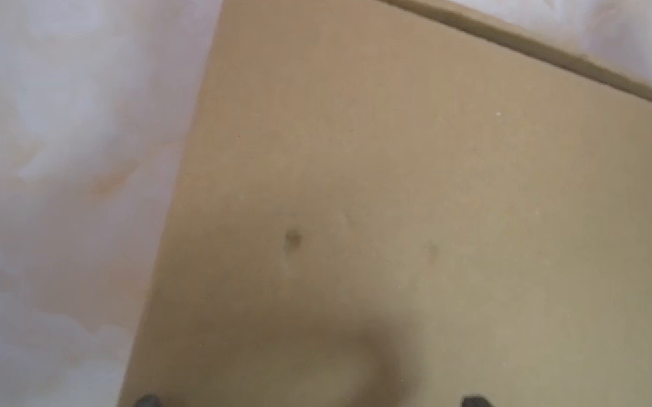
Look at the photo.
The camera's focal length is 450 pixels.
[request] How far is the surface at <585, 387> from where the picture was taken? Use meters.
[reply] 0.129 metres
[request] How far is the surface at <649, 401> from where the picture was taken? Use meters.
[reply] 0.135 metres
[request] How far is the surface at <44, 310> from where the picture was taken? Use meters.
[reply] 0.139 metres
[request] How far is the surface at <578, 46> from where the picture was taken? Use meters.
[reply] 0.190 metres
